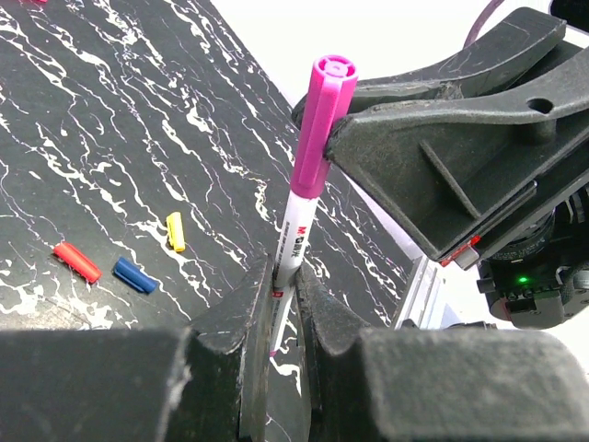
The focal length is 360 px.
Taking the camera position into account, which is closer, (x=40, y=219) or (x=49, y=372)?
(x=49, y=372)

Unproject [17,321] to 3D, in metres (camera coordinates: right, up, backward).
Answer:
(-0.200, -0.073, -0.264)

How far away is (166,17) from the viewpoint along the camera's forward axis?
549 millimetres

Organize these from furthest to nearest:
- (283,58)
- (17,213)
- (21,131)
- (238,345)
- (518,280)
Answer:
(283,58)
(21,131)
(17,213)
(518,280)
(238,345)

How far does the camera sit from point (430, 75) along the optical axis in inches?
5.19

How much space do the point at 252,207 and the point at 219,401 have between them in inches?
17.00

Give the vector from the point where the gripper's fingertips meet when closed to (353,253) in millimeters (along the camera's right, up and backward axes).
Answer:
(108, -30, -436)

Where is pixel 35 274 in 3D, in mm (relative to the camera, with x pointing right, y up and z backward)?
(-201, -41, -285)

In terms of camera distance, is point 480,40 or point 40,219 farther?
point 40,219

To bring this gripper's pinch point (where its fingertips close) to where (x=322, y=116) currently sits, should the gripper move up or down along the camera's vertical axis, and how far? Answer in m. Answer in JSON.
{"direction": "up", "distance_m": 0.047}

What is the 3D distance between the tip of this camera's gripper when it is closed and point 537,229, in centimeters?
15.1

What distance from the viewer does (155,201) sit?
389 millimetres

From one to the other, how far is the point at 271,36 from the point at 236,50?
0.086 meters

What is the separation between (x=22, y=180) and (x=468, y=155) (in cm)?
34.7

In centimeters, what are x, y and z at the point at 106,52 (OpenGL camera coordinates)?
(-22.3, 21.0, -43.9)

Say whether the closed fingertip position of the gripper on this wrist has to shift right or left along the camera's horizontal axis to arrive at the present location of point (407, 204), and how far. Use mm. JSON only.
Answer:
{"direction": "right", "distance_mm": 46}

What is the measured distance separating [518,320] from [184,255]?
0.302m

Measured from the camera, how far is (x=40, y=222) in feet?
0.996

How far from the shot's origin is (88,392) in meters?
0.031

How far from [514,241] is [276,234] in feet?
1.041

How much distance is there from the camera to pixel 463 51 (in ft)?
0.481

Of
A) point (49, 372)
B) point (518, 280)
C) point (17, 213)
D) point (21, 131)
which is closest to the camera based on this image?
point (49, 372)

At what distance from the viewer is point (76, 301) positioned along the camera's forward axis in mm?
295

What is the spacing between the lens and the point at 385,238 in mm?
673

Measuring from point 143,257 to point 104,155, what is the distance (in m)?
0.118

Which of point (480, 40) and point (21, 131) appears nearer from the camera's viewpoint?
point (480, 40)

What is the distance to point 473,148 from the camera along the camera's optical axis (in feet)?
0.434
